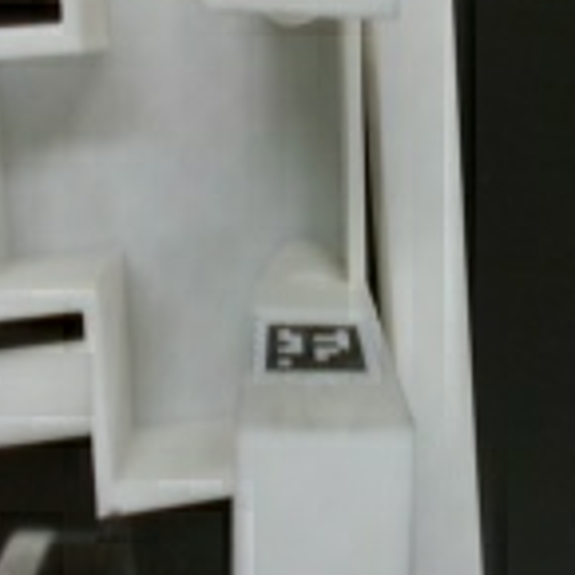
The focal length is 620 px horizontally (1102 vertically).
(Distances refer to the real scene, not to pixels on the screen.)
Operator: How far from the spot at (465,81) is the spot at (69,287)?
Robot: Just about 11.5 cm.
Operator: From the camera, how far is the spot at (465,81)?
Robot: I'd estimate 18.3 cm.
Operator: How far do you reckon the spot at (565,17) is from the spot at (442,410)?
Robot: approx 7.9 cm
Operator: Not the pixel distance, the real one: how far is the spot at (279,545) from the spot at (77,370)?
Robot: 9.0 cm or so.
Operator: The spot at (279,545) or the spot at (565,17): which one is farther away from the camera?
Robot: The spot at (565,17), by depth.
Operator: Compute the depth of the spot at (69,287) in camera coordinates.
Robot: Somewhere near 16.5 cm.
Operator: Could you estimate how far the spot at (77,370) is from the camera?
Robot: Maybe 17.6 cm.
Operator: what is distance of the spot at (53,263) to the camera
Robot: Depth: 18.2 cm.
